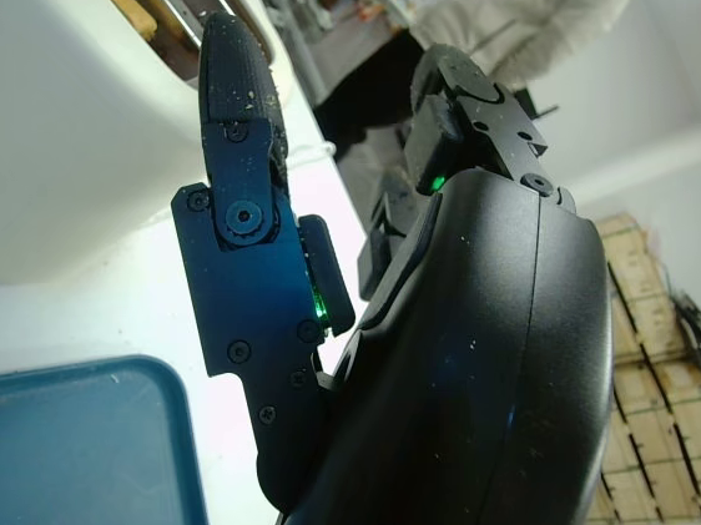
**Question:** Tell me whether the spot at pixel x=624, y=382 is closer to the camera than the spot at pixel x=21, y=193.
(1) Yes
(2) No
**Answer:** 2

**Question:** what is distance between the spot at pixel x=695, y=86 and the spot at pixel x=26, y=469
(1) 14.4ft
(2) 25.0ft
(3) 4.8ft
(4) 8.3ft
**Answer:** 1

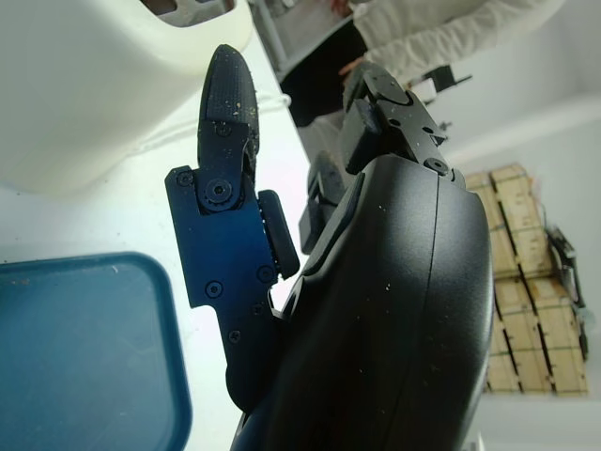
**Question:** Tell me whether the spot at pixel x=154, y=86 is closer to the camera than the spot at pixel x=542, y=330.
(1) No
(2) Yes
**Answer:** 2

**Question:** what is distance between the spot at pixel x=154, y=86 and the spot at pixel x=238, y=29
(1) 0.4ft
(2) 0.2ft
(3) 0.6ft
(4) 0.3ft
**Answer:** 2

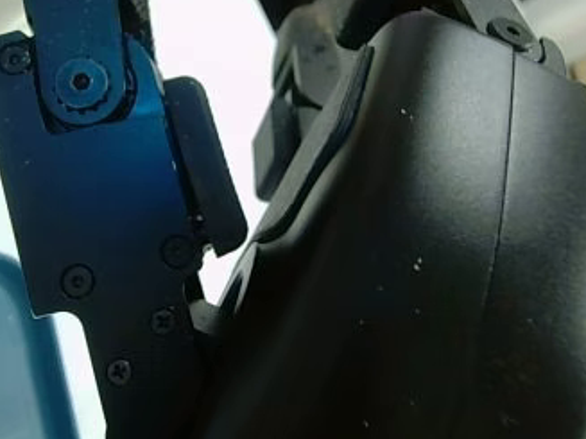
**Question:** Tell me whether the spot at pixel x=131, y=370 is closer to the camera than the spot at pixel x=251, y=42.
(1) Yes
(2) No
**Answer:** 1

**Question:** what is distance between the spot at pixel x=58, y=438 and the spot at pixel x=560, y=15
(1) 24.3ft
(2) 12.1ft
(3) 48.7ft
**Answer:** 2

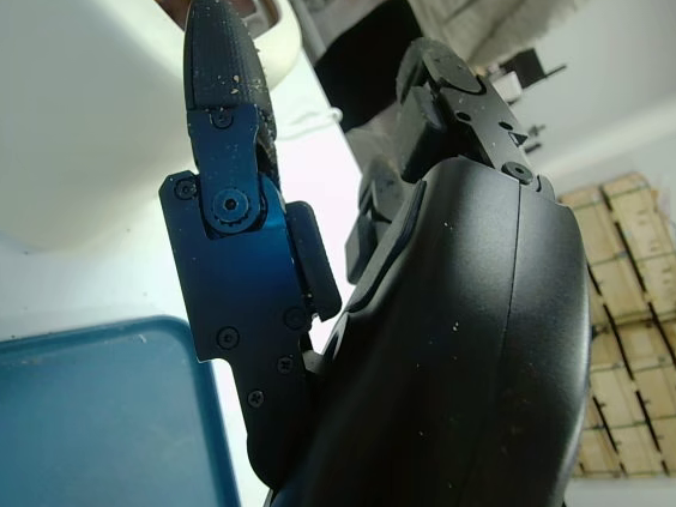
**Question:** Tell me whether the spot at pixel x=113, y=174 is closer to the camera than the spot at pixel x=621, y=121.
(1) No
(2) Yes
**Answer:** 2

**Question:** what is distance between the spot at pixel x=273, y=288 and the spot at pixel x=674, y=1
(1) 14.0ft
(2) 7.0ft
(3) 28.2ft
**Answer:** 1

